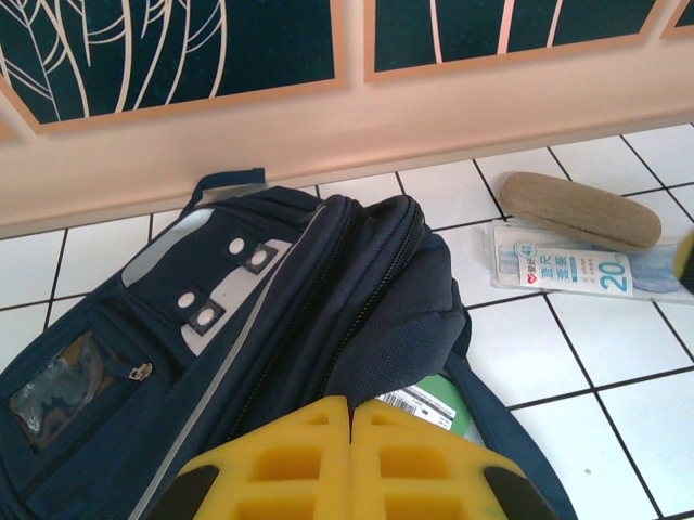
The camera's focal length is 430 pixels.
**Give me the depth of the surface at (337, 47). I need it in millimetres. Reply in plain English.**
Measured from the camera, the surface at (337, 47) is 429 mm away.

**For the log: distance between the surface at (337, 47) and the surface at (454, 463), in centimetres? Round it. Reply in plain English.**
The distance of the surface at (337, 47) from the surface at (454, 463) is about 44 cm.

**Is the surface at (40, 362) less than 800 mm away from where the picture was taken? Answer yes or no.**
yes

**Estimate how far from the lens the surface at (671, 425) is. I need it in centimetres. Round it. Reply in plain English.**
The surface at (671, 425) appears at a camera distance of 35 cm.

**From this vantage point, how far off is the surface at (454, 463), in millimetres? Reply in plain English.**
The surface at (454, 463) lies at roughly 65 mm from the camera.

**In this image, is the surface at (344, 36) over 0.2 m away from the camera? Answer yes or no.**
yes

